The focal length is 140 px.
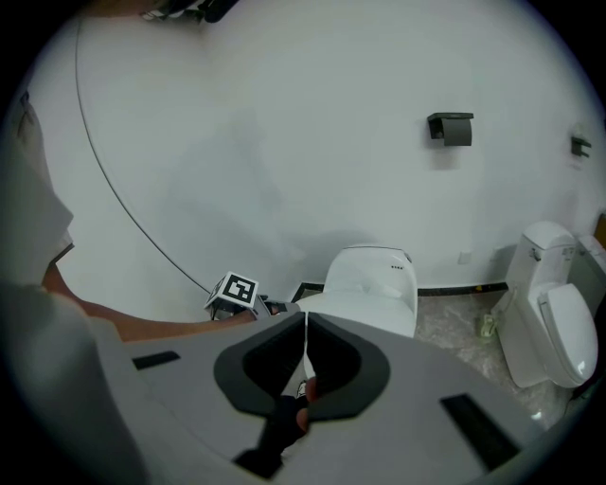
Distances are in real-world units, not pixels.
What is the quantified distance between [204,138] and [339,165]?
0.74 m

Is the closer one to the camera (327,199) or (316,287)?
(327,199)

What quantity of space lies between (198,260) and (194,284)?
0.364 feet

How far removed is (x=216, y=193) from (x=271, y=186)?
1.117 feet

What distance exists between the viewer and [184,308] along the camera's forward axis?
486 millimetres

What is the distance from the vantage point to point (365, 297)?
0.56 m

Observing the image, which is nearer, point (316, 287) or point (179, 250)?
point (179, 250)

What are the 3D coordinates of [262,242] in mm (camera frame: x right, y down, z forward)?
(-290, -5, 941)

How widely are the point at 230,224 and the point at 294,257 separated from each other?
1.862 feet

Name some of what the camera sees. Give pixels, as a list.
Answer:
- dark paper holder (449,128)

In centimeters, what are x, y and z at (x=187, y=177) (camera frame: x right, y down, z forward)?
(-55.7, -30.9, 53.0)

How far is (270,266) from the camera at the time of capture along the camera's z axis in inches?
38.92

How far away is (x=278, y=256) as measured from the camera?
42.32 inches

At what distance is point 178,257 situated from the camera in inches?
19.58

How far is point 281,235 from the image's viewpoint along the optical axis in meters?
1.07

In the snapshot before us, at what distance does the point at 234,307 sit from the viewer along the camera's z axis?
9.02 inches

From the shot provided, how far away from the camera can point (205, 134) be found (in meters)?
0.58

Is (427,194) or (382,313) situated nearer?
(382,313)
